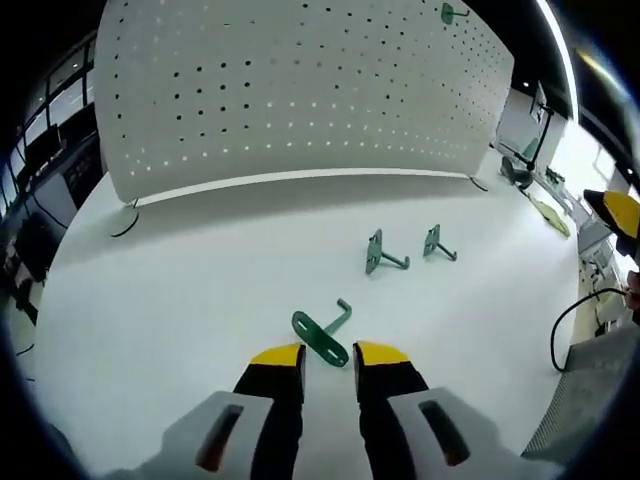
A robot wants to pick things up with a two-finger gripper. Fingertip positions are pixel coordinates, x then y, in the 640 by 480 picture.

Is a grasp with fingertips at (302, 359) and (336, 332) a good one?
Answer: Yes

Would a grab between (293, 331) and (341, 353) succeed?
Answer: No

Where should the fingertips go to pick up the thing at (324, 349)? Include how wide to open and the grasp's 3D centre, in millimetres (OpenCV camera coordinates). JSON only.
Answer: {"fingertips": [[298, 360], [335, 326]], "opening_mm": 34, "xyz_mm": [-5, 63, 127]}

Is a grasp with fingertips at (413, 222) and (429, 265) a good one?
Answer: No

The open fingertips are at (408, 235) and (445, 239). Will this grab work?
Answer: Yes

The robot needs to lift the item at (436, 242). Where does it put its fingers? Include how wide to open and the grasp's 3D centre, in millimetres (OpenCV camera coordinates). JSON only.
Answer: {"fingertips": [[423, 224], [438, 266]], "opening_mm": 66, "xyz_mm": [115, -2, 211]}

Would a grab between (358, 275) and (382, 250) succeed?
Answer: No

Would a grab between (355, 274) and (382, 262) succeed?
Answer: No

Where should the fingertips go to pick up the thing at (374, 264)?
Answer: [[354, 250], [389, 259]]

